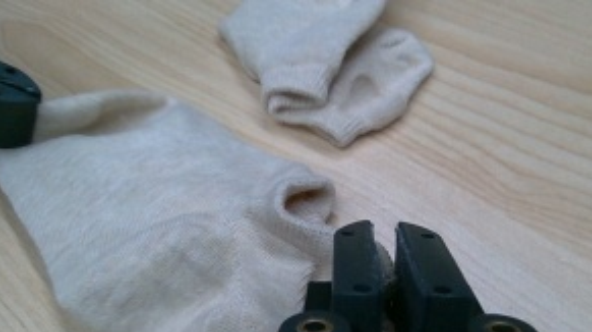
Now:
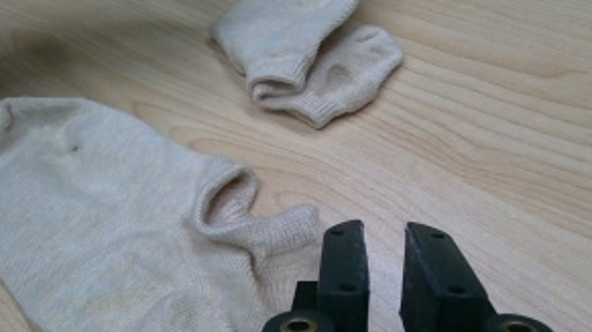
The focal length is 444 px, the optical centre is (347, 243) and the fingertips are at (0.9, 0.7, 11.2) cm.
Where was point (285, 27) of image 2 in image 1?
[304, 30]
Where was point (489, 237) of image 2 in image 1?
[537, 284]
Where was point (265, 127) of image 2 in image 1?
[281, 143]
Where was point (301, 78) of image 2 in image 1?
[323, 91]
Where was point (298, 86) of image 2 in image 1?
[320, 100]
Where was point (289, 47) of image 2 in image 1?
[310, 55]
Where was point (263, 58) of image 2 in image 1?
[280, 65]
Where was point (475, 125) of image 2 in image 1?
[515, 148]
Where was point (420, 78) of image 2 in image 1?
[452, 91]
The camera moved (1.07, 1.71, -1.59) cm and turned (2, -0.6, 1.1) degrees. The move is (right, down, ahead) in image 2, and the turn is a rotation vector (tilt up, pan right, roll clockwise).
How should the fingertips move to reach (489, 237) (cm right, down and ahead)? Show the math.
Same point in image 1: (537, 284)
Lens distortion: small
Without the rotation = (537, 284) rotated by (-2, 0.6, -1.1) degrees = (544, 296)
Disparity in y = 296 - 237 = 59 px
Pixels from centre = 296 - 243 = 53 px
Depth = (focal length × move down - pixels from centre × move ahead) / disparity = (444 × 1.71 - 53 × (-1.59)) / 59 = (759.24 - (-84.27)) / 59 = 843.51 / 59 = 14.3 cm
Right of the camera = (x - centre x) × depth / focal length = (489 - 347) × 14.3 / 444 = 4.6 cm
Down from the camera = (y - centre y) × depth / focal length = (237 - 243) × 14.3 / 444 = -0.2 cm
From the fingertips = (right, down, depth) - fingertips = (4.6, -0.2, 14.3) - (0.9, 0.7, 11.2) = (3.7, -0.9, 3.1) cm
Between the fingers? no
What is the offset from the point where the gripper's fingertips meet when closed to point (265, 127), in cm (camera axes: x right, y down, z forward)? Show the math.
Same point in image 1: (281, 143)
Lens distortion: small
Without the rotation = (281, 143) rotated by (-2, 0.6, -1.1) degrees = (284, 161)
Disparity in y = 161 - 127 = 34 px
Pixels from centre = 161 - 243 = -82 px
Depth = (focal length × move down - pixels from centre × move ahead) / disparity = (444 × 1.71 - (-82) × (-1.59)) / 34 = (759.24 - 130.38) / 34 = 628.86 / 34 = 18.5 cm
Right of the camera = (x - centre x) × depth / focal length = (265 - 347) × 18.5 / 444 = -3.4 cm
Down from the camera = (y - centre y) × depth / focal length = (127 - 243) × 18.5 / 444 = -4.8 cm
From the fingertips = (right, down, depth) - fingertips = (-3.4, -4.8, 18.5) - (0.9, 0.7, 11.2) = (-4.3, -5.5, 7.3) cm
Between the fingers? no
